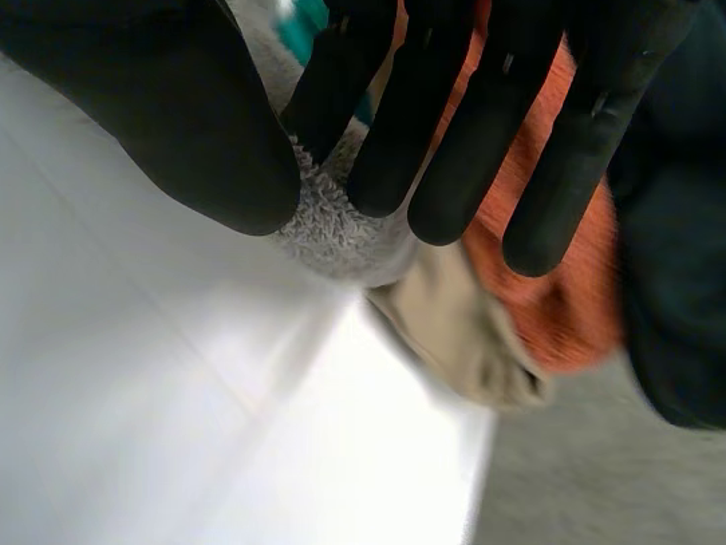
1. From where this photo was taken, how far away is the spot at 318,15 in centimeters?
22.0 cm
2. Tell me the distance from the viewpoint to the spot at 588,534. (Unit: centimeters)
100.6 cm
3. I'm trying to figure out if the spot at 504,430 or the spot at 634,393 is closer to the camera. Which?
The spot at 634,393
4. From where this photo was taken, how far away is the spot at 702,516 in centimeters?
87.2 cm
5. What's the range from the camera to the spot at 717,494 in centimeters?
83.5 cm
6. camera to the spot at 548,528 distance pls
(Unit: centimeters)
103.8 cm
